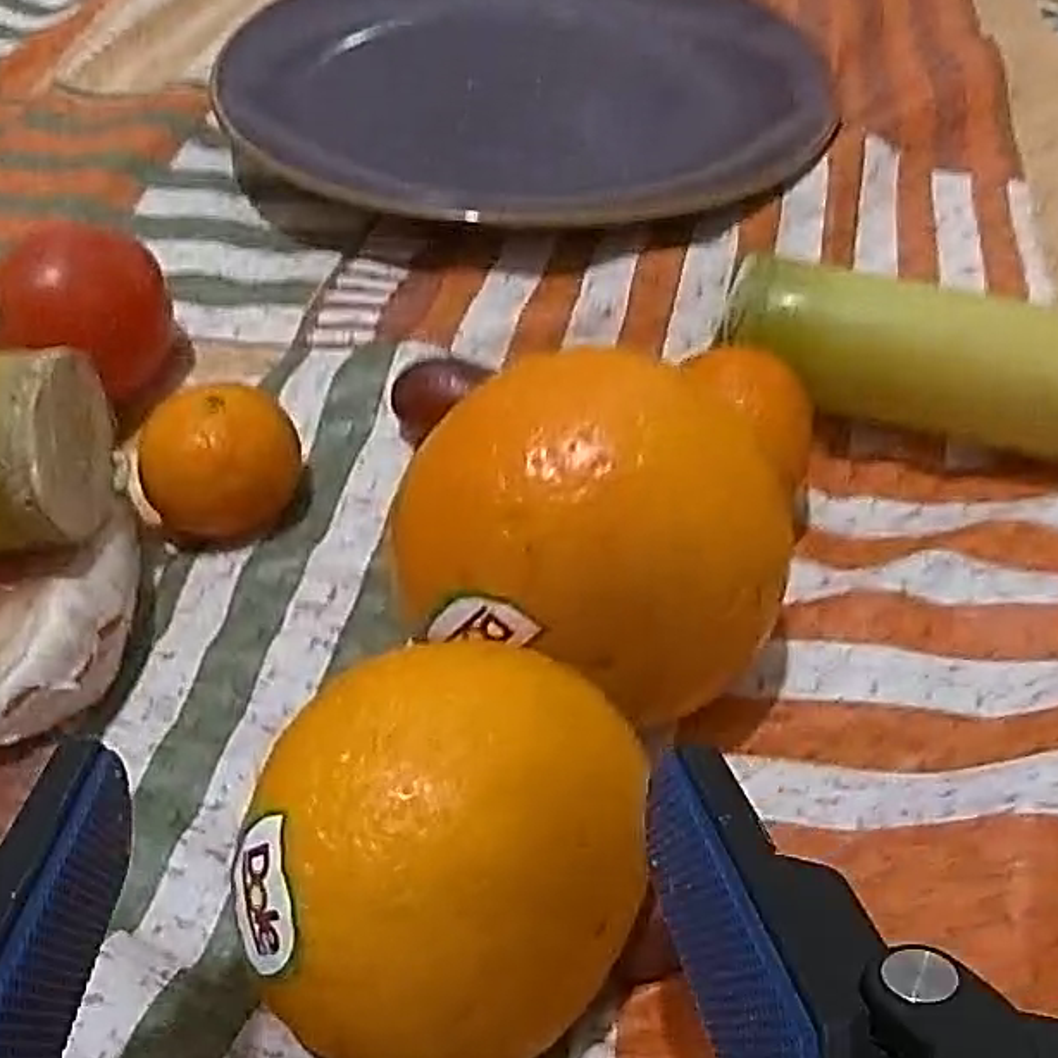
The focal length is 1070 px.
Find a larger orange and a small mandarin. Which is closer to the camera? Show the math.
Larger orange: pixel (595, 526), depth ≈ 15.3 cm
Small mandarin: pixel (223, 460), depth ≈ 21.0 cm
Depths: 15.3 < 21.0
Closer to the camera: larger orange
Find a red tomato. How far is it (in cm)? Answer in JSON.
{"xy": [78, 304], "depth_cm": 23.3}
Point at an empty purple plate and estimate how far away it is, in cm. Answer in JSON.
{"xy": [522, 81], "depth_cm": 31.9}
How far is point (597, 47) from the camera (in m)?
0.328
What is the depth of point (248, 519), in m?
0.215
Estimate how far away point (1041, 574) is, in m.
0.185
